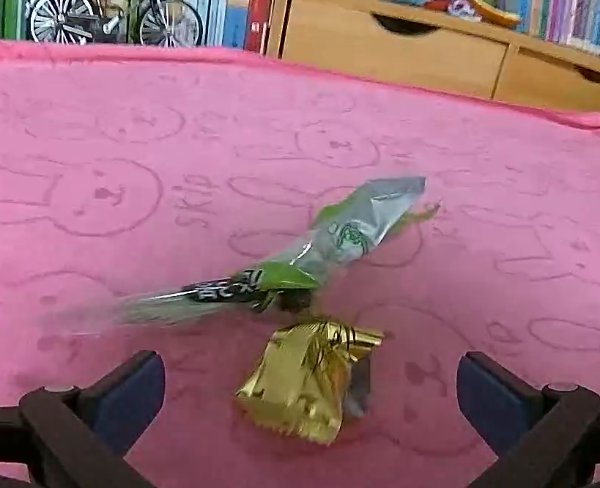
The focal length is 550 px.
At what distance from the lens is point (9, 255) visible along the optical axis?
219 mm

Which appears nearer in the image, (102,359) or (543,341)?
(102,359)

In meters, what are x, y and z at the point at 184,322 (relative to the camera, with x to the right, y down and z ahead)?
(-0.045, 0.030, 0.208)

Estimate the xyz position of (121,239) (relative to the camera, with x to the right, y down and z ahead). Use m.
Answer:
(-0.083, -0.002, 0.245)

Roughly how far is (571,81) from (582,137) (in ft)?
0.26

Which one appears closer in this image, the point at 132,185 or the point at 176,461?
the point at 176,461

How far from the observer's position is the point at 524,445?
0.07m

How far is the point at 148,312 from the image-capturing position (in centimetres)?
19.9

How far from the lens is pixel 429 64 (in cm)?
53.7

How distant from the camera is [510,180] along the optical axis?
15.17 inches

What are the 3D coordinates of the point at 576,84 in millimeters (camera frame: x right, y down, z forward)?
(320, -183, 555)

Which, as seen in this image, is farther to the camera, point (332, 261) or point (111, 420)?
point (332, 261)

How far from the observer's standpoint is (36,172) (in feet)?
0.92

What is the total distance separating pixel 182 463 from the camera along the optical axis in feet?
0.52

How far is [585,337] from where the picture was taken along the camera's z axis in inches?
9.54

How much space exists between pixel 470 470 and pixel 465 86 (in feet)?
1.54

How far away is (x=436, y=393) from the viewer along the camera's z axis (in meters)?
0.20

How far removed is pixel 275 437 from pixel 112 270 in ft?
0.34

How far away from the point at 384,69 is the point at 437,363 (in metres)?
0.39

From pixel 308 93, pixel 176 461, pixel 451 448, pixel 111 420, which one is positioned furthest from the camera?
pixel 308 93

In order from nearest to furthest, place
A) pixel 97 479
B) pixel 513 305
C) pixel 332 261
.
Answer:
pixel 97 479 → pixel 332 261 → pixel 513 305

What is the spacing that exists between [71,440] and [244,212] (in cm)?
21.3

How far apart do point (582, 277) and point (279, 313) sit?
0.612 ft
